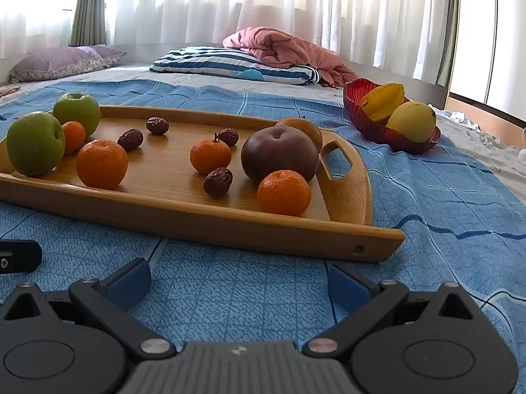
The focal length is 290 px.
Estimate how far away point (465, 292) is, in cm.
6.8
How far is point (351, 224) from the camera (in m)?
0.170
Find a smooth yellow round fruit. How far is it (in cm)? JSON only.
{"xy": [413, 119], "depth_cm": 41.8}
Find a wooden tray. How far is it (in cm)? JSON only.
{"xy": [138, 204], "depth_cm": 17.0}
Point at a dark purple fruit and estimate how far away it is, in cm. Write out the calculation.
Position in the image: (274, 148)
Edge pixels: (240, 157), (318, 152)
Span in the image = sqrt((318 - 240)**2 + (157 - 152)**2) = 78 px
Actual span ~ 6.5 cm
Depth = focal length * actual span / span in the image = 290 * 6.5 / 78 = 24.2 cm
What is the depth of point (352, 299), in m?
0.105
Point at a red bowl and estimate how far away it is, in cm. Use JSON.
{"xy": [372, 131], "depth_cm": 45.6}
